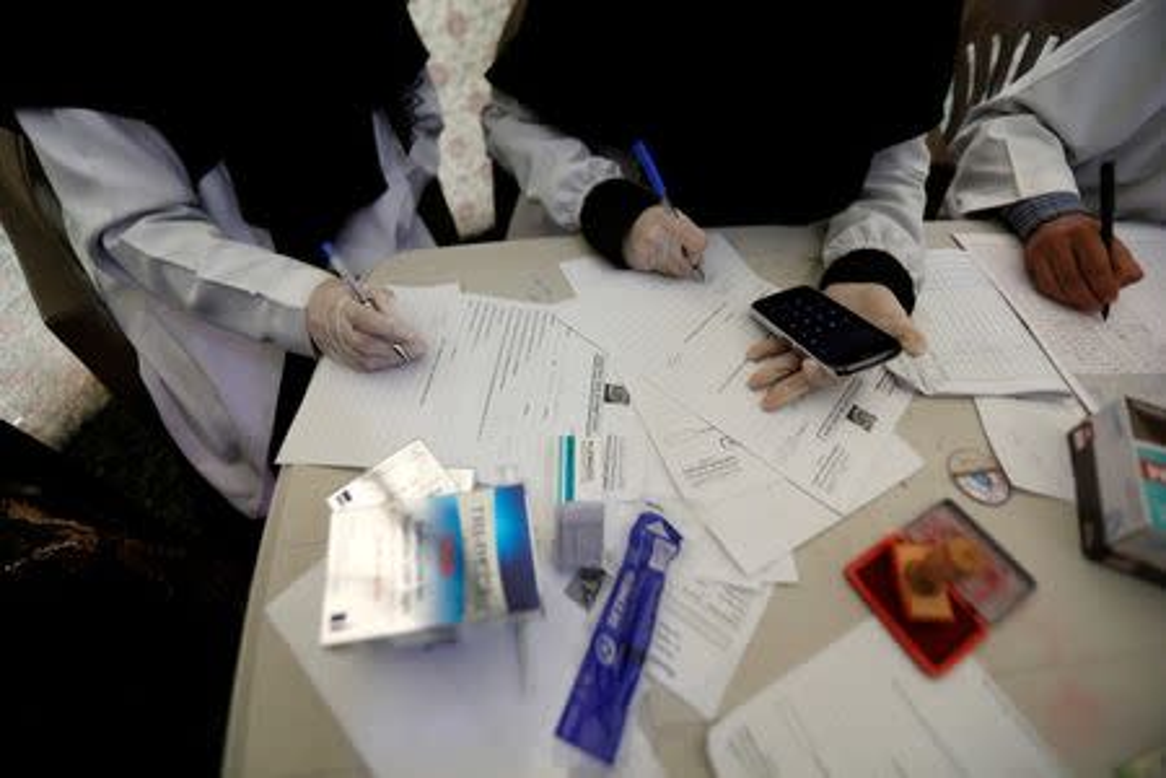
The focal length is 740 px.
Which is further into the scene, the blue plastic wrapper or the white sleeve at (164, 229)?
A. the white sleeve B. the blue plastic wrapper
A
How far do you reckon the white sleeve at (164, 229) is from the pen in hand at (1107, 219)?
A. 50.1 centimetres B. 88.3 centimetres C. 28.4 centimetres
B
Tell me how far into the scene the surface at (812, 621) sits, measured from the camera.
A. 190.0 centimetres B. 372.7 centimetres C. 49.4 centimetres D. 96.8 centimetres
C
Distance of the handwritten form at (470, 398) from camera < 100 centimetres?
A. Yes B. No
A
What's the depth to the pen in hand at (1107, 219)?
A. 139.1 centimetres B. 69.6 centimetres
B
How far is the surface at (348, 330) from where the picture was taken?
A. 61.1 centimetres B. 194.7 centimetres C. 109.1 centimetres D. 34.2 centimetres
A
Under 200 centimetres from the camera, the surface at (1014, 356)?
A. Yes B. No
A
